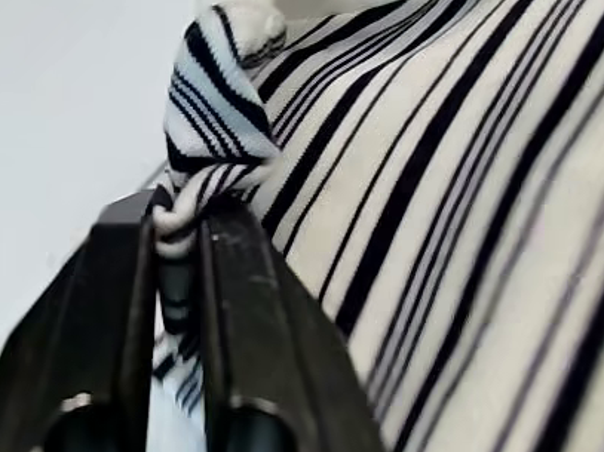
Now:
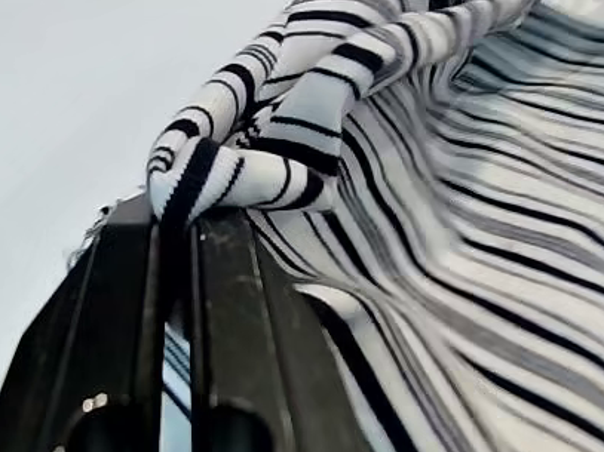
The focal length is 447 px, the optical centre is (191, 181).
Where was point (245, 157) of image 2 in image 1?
moved
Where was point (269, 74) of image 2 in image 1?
moved
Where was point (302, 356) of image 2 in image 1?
on the gripper
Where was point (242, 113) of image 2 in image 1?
moved
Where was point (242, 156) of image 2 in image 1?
moved
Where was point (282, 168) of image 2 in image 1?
moved
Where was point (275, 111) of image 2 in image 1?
moved
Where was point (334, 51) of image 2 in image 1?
moved
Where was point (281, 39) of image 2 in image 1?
moved
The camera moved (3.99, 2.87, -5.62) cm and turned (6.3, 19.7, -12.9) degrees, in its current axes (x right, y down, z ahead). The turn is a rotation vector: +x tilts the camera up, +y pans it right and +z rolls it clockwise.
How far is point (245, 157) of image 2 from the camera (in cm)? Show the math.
In image 1: it moved, so can't triangulate
Depth ≈ 8.0 cm
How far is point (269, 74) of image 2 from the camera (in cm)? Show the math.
In image 1: it moved, so can't triangulate
Depth ≈ 10.6 cm
